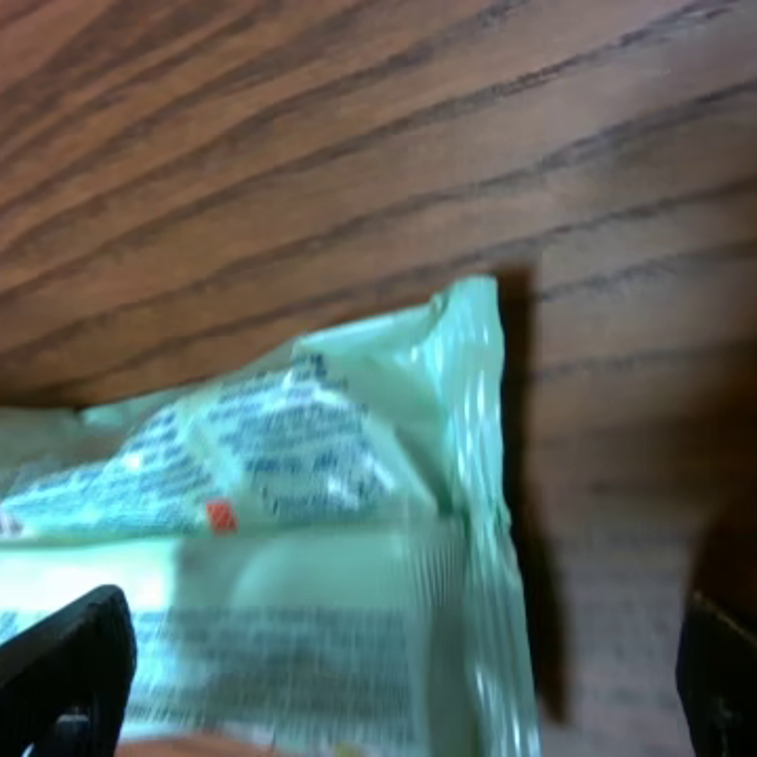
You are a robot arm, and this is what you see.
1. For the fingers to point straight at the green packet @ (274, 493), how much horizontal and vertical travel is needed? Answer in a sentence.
You point straight at the green packet @ (274, 493) after moving 1.8 cm to the left and 1.5 cm up.
